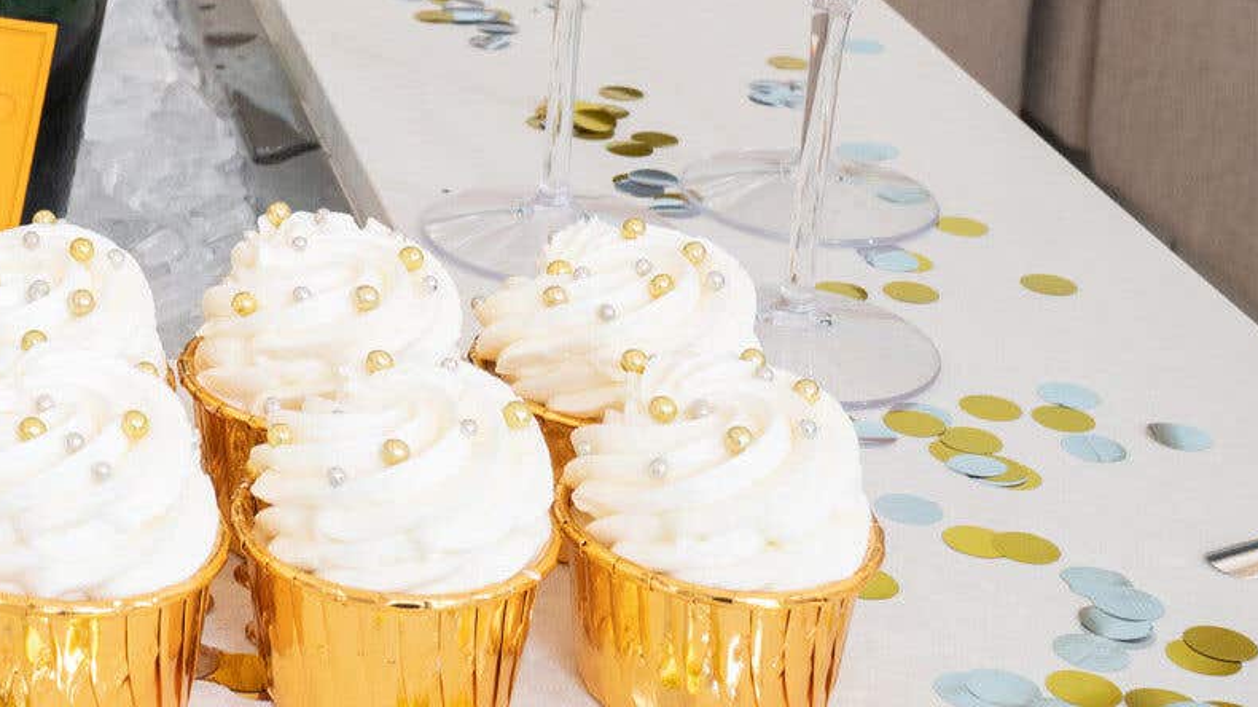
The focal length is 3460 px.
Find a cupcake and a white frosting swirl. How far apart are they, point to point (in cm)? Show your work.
Cupcake: at (308, 325), depth ≈ 78.0 cm
White frosting swirl: at (723, 478), depth ≈ 73.2 cm
Gap across the image ≈ 9.6 cm
Depth gap = 78.0 - 73.2 = 4.8 cm
Straight-line distance = √(gap across the image² + depth gap²) = √(9.6² + 4.8²) = 10.7 cm
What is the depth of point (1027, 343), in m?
0.957
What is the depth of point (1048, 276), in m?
1.004
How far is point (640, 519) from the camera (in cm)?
73.7
